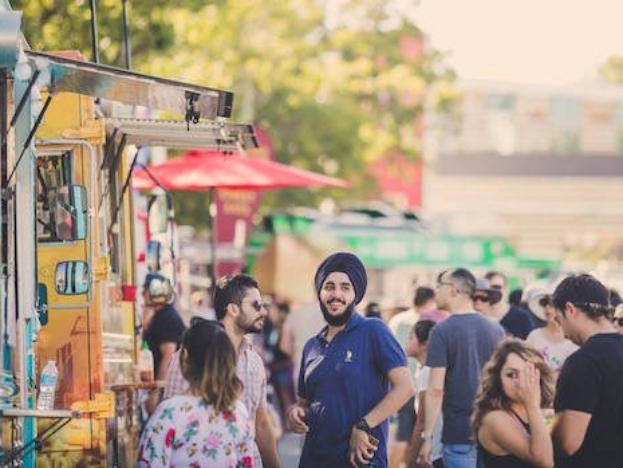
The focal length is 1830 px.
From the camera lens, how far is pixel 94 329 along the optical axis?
10471mm

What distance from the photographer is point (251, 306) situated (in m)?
9.75

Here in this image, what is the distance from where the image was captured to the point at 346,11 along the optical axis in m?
38.2

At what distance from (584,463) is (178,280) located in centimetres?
809

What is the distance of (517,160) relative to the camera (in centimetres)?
6082

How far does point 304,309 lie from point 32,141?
9460 millimetres

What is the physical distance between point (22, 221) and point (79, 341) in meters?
1.49

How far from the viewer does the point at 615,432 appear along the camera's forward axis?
854 centimetres

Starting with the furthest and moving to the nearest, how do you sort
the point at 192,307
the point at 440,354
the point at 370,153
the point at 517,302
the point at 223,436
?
1. the point at 370,153
2. the point at 192,307
3. the point at 517,302
4. the point at 440,354
5. the point at 223,436

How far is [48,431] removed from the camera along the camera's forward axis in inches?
388

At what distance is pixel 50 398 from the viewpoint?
9340mm

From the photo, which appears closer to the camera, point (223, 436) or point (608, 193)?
point (223, 436)

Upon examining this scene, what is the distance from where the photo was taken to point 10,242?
336 inches

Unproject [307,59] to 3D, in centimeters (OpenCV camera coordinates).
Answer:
(-8, -339, 3558)

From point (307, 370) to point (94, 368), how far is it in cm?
155

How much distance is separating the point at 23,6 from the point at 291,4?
54.9 ft

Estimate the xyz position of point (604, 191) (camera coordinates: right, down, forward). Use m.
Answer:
(9.85, -1.44, 61.18)

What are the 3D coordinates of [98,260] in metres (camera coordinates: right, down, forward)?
(-1.25, 0.16, 10.78)

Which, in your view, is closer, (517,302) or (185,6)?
(517,302)

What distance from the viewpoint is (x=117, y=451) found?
11.0m

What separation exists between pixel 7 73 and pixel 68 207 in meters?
1.56

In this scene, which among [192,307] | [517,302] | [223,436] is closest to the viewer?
[223,436]

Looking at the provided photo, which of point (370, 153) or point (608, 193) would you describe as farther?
point (608, 193)
